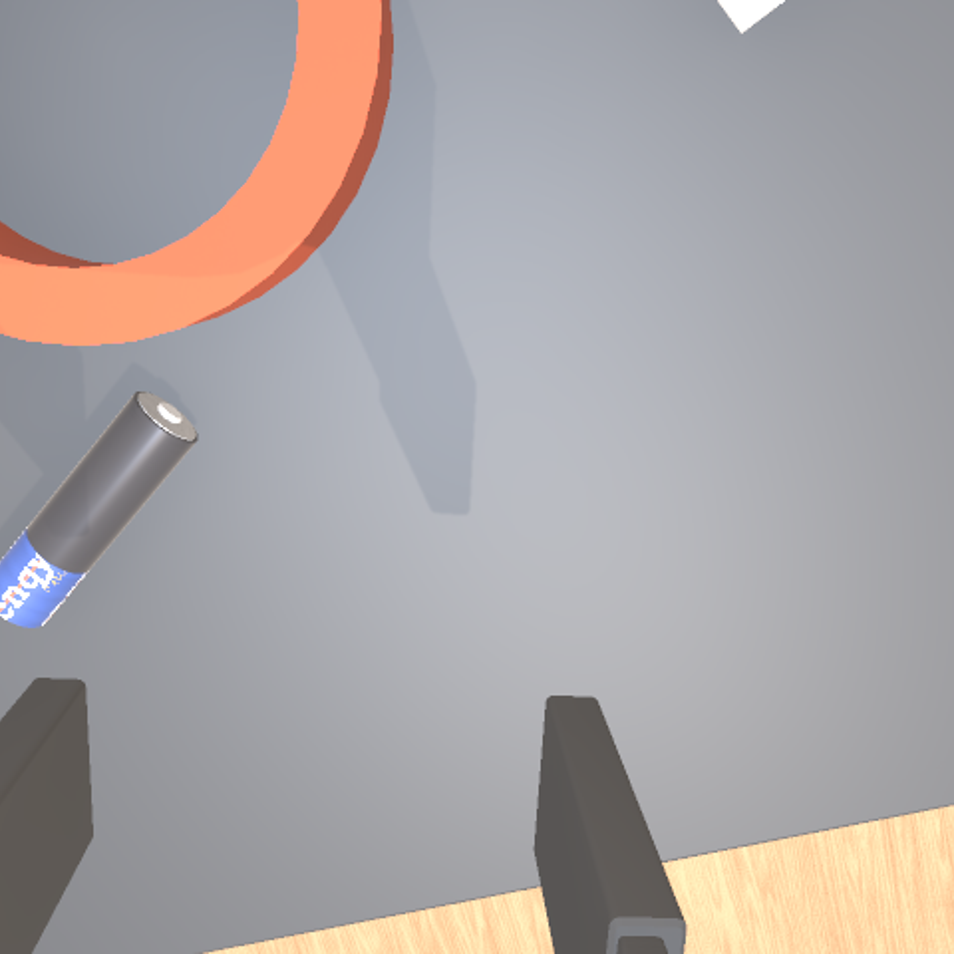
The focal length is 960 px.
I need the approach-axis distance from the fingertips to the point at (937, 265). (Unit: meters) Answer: 0.063 meters
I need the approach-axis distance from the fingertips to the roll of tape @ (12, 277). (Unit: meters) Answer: 0.048 meters
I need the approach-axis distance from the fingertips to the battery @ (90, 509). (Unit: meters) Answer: 0.057 meters
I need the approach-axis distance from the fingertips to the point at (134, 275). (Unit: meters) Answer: 0.047 meters
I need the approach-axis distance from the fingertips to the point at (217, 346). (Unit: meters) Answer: 0.070 meters
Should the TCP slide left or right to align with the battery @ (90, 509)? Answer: left
